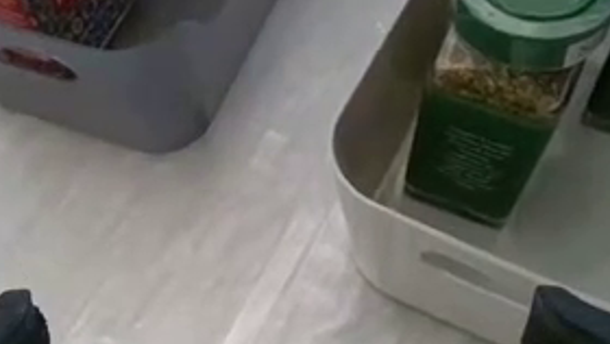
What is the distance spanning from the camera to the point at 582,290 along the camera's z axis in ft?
0.898

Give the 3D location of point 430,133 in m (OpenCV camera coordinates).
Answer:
(0.042, -0.013, 0.250)

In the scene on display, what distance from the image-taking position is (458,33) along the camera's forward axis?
0.215 metres

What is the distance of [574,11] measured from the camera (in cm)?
20.0

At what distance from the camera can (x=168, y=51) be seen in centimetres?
25.4

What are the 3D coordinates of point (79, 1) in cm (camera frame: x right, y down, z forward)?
(-10.3, -7.8, 31.3)

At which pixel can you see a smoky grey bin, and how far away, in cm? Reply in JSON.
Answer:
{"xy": [171, 66], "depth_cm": 26.2}

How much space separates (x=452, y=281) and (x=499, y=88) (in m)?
0.062

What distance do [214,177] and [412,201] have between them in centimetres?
8.5

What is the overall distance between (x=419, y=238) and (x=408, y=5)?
0.082m

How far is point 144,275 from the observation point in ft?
0.939

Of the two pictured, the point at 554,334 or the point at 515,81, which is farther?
the point at 515,81

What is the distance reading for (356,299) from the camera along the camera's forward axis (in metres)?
0.278

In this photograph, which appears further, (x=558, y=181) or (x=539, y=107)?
(x=558, y=181)

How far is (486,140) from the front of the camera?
23.9 cm

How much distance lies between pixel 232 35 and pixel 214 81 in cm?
2.1

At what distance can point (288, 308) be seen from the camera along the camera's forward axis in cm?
27.7
